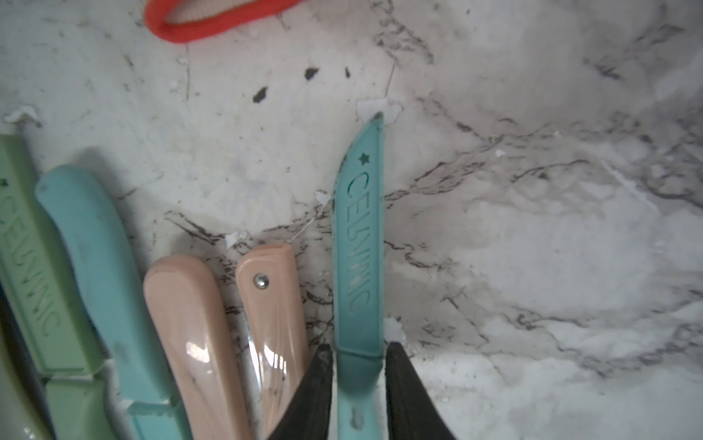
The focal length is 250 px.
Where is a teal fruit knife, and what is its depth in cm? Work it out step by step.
Position in the image: (357, 205)
Edge pixels: (334, 276), (383, 276)
Size in pixels = 383 - 334 = 49 px
True size ≈ 1.8 cm
Distance = focal length * true size / size in pixels = 250 * 1.8 / 49 = 9.2 cm
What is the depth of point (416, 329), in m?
0.10
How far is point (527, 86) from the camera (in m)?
0.09
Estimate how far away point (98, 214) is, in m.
0.08
